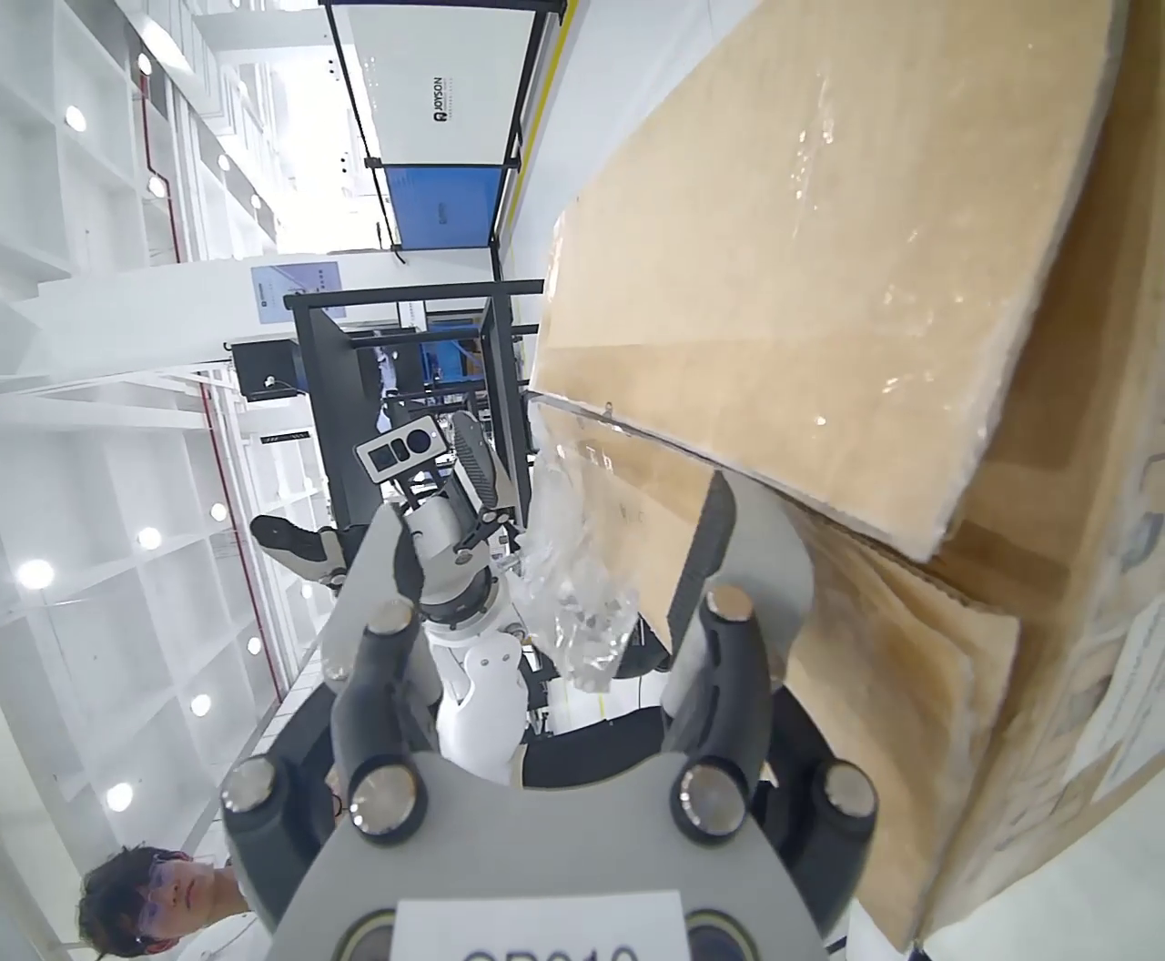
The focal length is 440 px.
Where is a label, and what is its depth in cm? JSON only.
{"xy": [612, 925], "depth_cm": 5.6}
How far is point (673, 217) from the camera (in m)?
0.137
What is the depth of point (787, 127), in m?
0.088
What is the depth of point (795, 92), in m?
0.084
